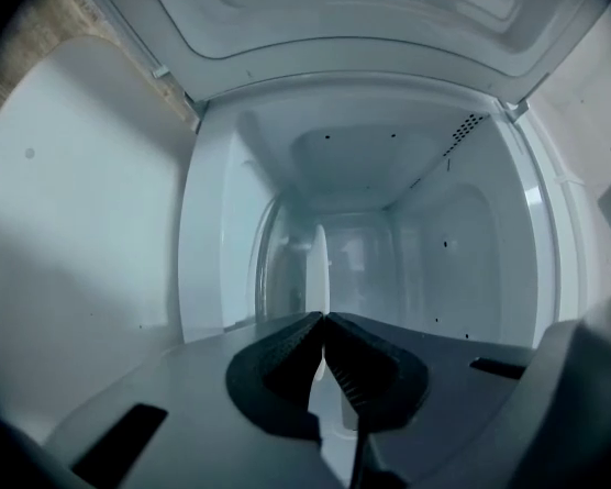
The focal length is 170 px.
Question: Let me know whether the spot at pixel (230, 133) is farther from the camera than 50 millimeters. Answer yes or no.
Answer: Yes

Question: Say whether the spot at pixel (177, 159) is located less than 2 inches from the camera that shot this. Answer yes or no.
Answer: No

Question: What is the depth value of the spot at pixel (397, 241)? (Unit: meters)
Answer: 0.285 meters

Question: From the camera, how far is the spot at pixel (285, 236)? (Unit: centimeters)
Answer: 16.2 centimeters

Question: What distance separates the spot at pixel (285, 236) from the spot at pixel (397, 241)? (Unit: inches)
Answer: 9.0 inches

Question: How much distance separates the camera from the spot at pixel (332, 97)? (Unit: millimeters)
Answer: 69 millimeters

